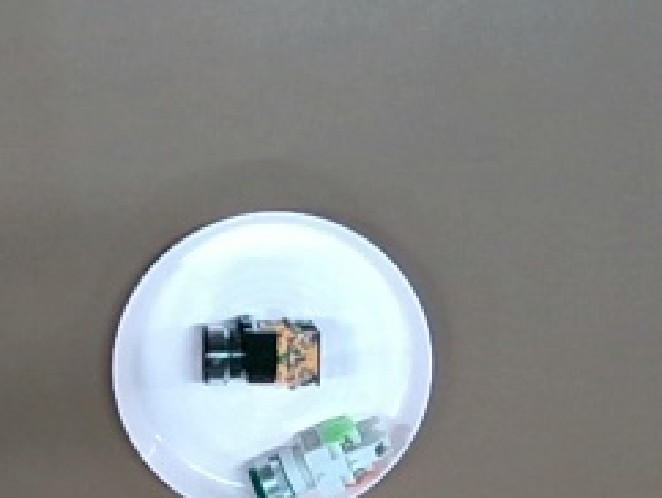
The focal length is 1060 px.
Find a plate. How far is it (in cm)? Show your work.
Location: (272, 266)
Edge pixels: (113, 368), (430, 368)
Apparent size = 430 - 113 = 317 px
True size ≈ 18.5 cm
Depth = focal length · true size / apparent size = 1060 · 18.5 / 317 = 61.9 cm
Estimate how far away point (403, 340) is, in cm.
61.8
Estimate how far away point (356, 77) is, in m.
0.596
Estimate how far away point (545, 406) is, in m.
0.630
